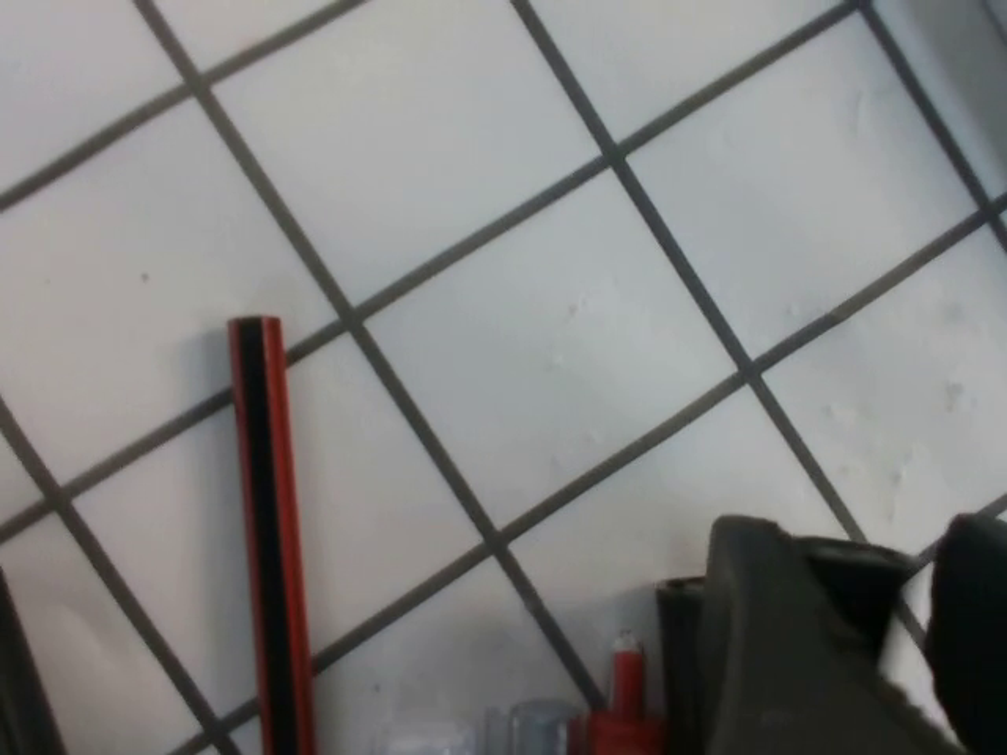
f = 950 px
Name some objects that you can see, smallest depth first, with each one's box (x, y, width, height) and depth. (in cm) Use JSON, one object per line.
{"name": "black plastic object", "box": [228, 318, 88, 437], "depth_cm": 13.2}
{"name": "red plastic bottle", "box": [587, 632, 79, 123], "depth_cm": 13.2}

